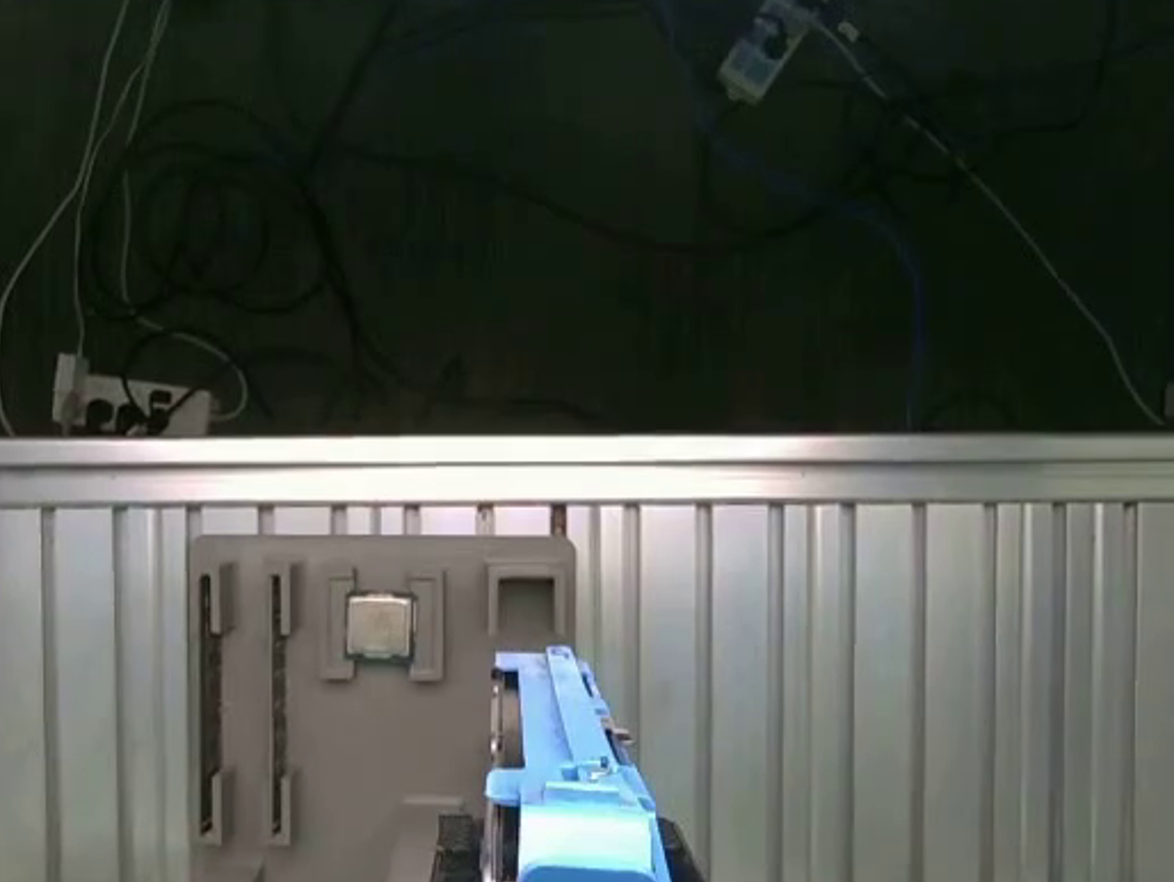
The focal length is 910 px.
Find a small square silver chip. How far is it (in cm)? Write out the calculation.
Pixel: (375, 627)
Edge pixels: (377, 661), (380, 593)
Span in the image = √((380 - 377)² + (661 - 593)²) = 68 px
True span ≈ 3.6 cm
Depth = focal length × true span / span in the image = 910 × 3.6 / 68 = 48.2 cm
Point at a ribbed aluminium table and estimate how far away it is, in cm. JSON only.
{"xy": [921, 702], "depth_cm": 50.0}
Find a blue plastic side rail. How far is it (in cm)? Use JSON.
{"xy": [572, 830], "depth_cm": 12.7}
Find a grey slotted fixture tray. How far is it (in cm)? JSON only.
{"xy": [270, 736], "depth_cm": 46.6}
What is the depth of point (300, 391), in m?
1.316
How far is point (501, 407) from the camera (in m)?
1.321
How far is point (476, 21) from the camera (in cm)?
129.8
